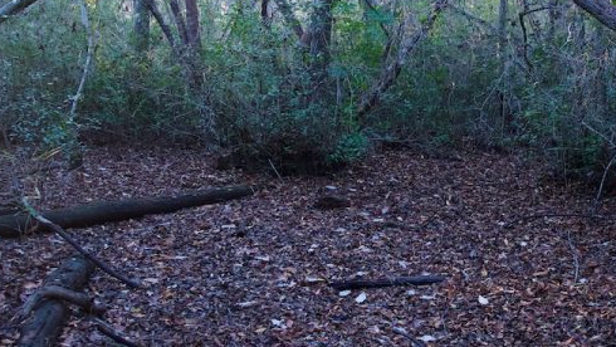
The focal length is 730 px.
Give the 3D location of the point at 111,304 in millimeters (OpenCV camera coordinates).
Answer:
(-1356, 911, 5148)

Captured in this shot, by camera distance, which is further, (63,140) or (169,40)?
(169,40)

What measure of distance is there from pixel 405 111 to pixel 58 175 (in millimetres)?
4554

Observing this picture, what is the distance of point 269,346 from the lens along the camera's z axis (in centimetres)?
476

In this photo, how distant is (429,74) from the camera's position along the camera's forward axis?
10.1 m

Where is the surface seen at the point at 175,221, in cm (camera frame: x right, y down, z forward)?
(-124, 46, 696)

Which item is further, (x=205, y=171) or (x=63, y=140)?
(x=205, y=171)

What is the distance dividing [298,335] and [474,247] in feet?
7.62

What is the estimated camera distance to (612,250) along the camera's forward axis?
6215 millimetres

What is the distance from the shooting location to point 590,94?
7.21 m

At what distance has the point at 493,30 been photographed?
9413 mm

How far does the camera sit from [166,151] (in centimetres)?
917

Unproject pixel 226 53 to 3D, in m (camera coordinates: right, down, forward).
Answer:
(-0.91, -1.36, 8.41)

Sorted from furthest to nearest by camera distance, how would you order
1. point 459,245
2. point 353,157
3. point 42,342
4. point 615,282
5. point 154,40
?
point 154,40, point 353,157, point 459,245, point 615,282, point 42,342

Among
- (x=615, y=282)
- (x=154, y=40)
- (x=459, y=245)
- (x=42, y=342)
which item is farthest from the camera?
(x=154, y=40)

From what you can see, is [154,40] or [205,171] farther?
[154,40]

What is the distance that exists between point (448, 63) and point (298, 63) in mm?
2755

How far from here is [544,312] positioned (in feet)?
16.8

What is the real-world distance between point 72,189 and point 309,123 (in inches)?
99.1

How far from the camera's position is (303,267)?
240 inches

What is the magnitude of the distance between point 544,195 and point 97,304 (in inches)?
196

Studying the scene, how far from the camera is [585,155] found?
7.58 m

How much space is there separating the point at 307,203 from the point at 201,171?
1458 millimetres
